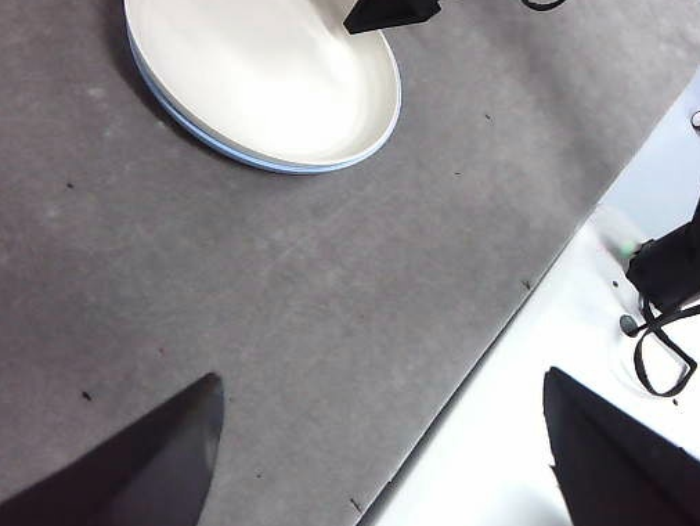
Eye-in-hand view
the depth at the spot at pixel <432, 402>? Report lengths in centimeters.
41.8 cm

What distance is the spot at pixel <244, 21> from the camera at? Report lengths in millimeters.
475 mm

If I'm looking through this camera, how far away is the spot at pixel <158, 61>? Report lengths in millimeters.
421 mm

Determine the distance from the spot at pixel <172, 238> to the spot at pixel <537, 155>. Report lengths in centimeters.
34.1 cm

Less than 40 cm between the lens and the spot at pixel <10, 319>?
Yes

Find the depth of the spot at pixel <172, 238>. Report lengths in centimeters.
38.7 cm

